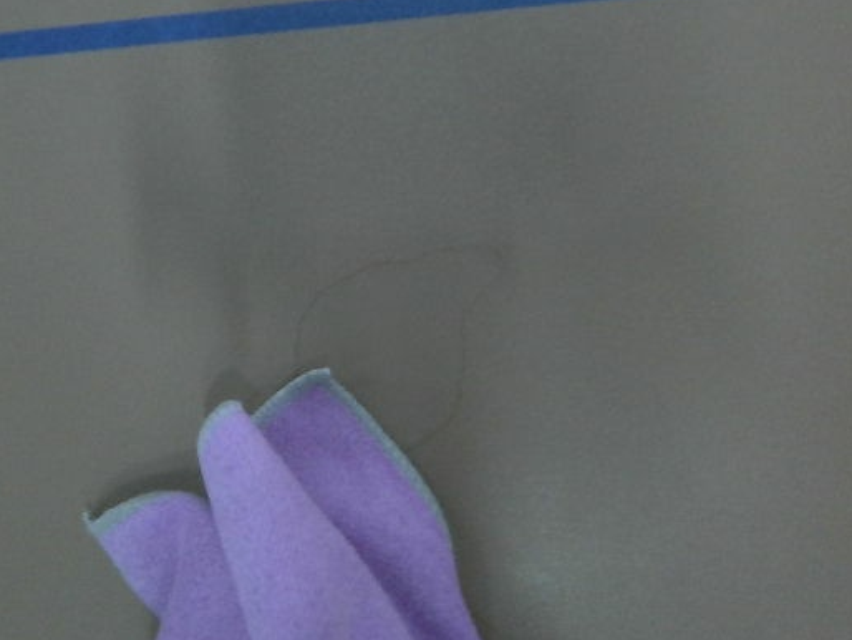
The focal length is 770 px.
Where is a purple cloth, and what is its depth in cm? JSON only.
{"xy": [317, 549], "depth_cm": 23.5}
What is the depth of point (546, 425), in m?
0.273
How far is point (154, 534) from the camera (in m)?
0.272
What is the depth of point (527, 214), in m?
0.273
